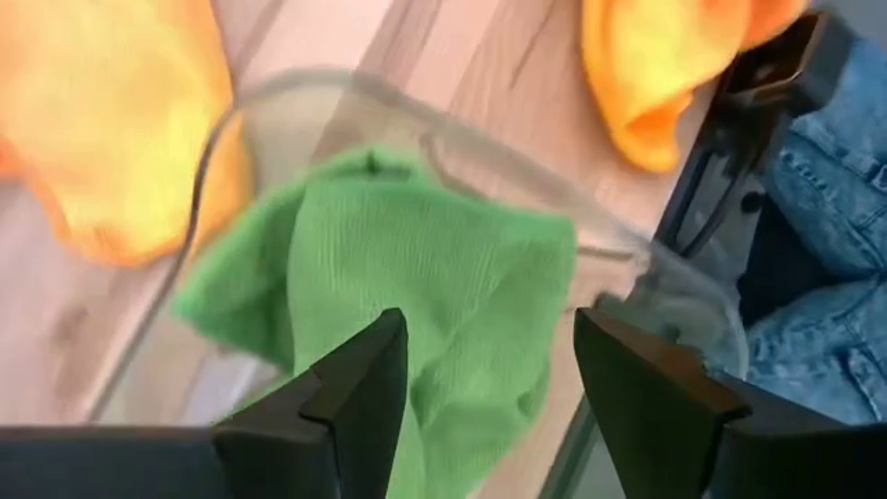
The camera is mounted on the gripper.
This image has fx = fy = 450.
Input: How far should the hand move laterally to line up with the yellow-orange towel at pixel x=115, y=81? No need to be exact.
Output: Maybe 5 in to the left.
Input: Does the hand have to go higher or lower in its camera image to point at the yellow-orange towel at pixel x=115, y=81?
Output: Direction: up.
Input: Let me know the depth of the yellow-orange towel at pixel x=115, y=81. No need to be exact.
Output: 6 in or so.
